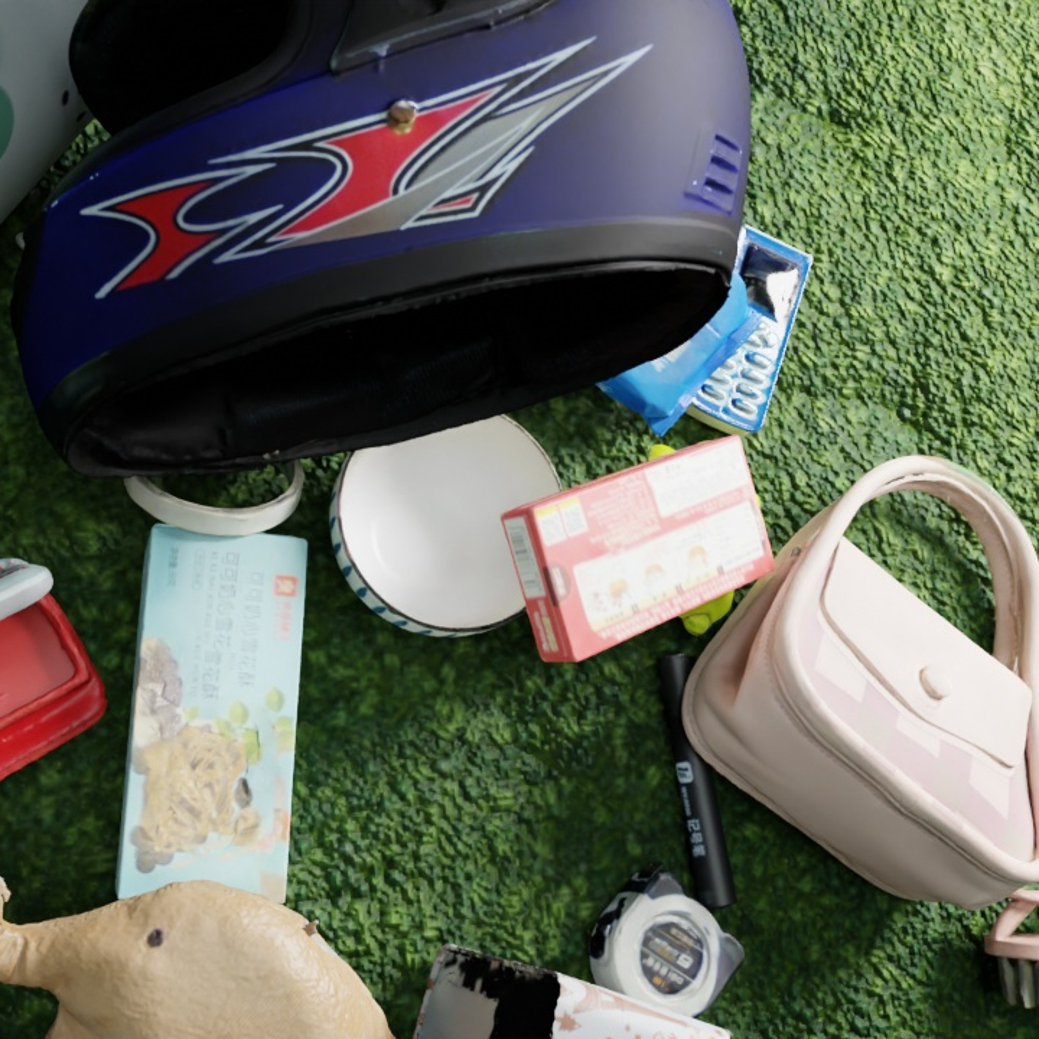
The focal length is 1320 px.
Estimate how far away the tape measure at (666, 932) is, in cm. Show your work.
Edge pixels: (606, 907), (719, 995)
Physical size ≈ 7.2 cm
Size in the image = √((719 - 606)² + (995 - 907)²) = 143 px
Distance = focal length · physical size / size in the image = 1320 · 7.2 / 143 = 66.5 cm
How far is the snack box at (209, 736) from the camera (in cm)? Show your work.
Edge pixels: (226, 537), (202, 880)
Physical size ≈ 16.1 cm
Size in the image = √((226 - 202)² + (880 - 537)²) = 344 px
Distance = focal length · physical size / size in the image = 1320 · 16.1 / 344 = 61.8 cm
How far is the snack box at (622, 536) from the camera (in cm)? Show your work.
Edge pixels: (521, 591), (760, 508)
Physical size ≈ 12.5 cm
Size in the image = √((760 - 521)² + (591 - 508)²) = 253 px
Distance = focal length · physical size / size in the image = 1320 · 12.5 / 253 = 65.2 cm
